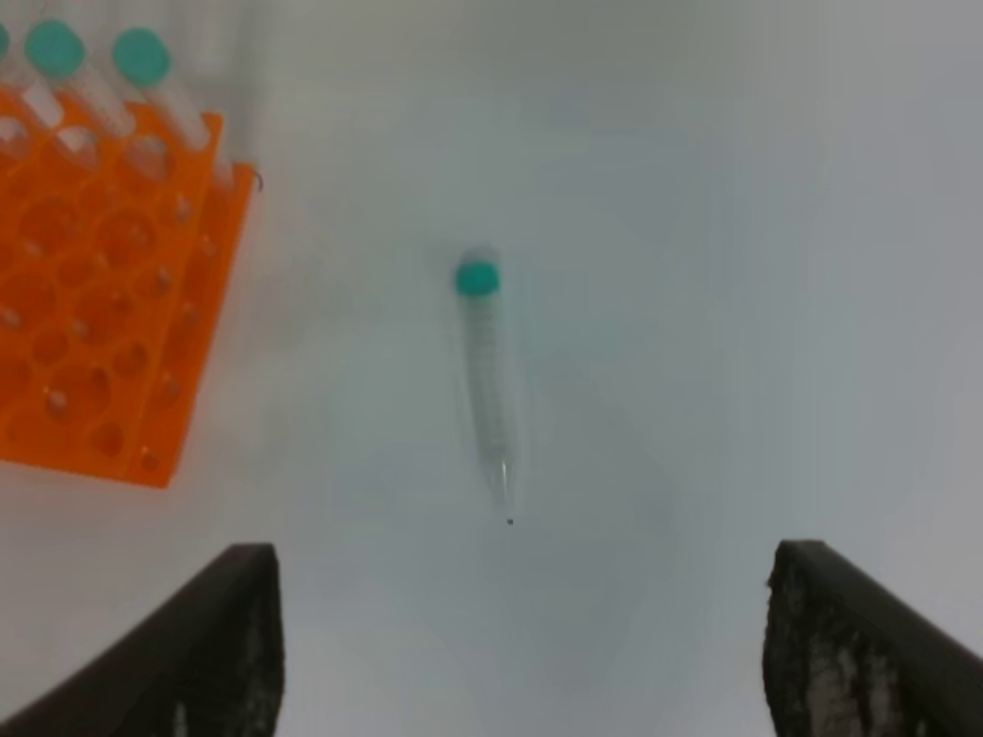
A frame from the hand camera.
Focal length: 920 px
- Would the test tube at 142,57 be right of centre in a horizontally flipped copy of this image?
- yes
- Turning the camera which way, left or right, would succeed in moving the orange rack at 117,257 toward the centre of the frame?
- left
